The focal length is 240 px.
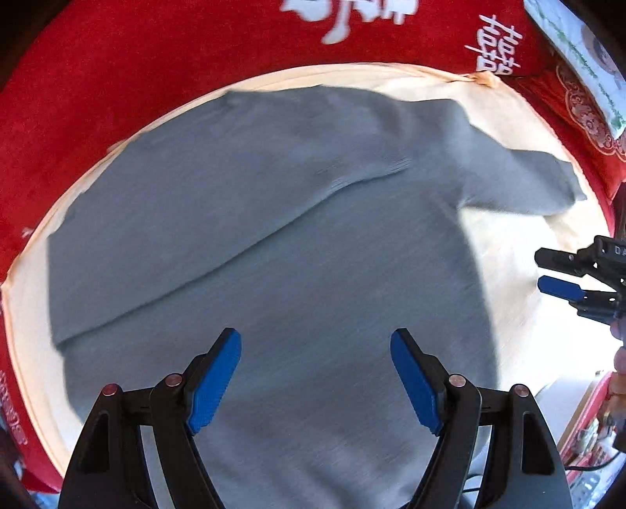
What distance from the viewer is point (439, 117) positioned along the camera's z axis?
0.877 ft

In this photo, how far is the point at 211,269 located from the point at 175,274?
0.038 m

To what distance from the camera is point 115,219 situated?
0.205 meters

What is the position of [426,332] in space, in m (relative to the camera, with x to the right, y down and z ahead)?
(0.102, 0.063, 0.195)

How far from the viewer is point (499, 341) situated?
0.200 metres

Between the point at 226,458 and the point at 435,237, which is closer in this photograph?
the point at 226,458

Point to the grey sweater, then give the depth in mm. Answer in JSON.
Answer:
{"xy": [254, 235], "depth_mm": 212}

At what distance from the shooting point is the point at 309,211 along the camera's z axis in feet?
0.722

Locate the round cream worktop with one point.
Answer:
(520,235)

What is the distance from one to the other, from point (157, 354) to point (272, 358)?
0.111 meters

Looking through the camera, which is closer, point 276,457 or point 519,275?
point 276,457

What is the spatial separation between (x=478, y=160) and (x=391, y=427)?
34.4 cm

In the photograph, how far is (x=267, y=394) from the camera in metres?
0.174

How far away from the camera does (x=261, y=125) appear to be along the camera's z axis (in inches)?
9.77

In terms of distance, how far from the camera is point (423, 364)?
0.264 ft

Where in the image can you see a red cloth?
[98,98]

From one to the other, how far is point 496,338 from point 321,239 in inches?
8.80

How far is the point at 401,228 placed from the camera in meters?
0.220

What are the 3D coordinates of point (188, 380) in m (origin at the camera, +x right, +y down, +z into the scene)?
(-0.047, 0.043, 0.071)
